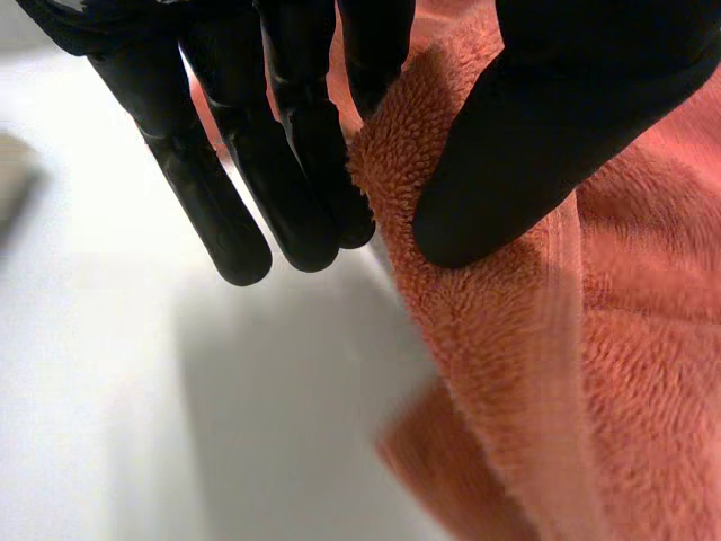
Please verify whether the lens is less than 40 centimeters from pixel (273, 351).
yes
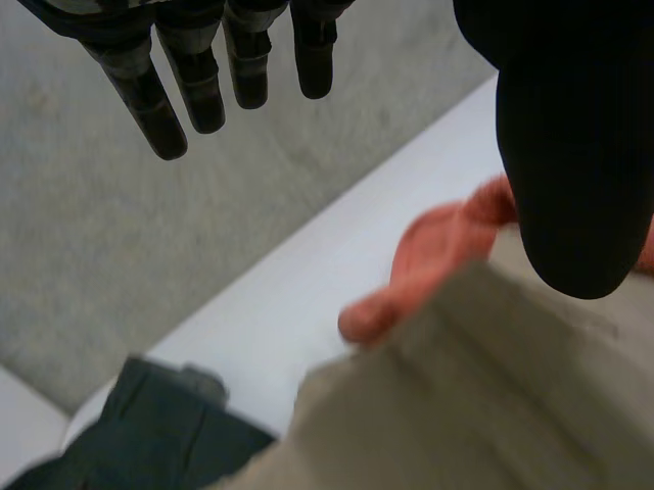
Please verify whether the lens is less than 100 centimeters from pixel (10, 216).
yes
